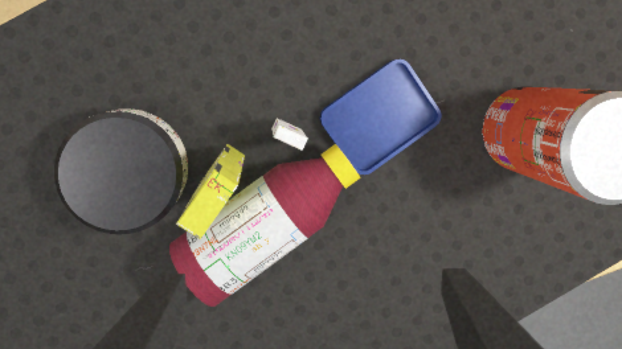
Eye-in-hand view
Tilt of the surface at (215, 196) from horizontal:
0 degrees
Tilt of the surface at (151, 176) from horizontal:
0 degrees
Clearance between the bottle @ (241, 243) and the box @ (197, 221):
0.5 cm
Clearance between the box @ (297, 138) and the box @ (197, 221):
2.9 cm
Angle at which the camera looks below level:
79 degrees
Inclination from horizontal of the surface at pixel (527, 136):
90 degrees
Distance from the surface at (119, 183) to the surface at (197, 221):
10.2 cm
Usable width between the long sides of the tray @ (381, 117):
5.4 cm
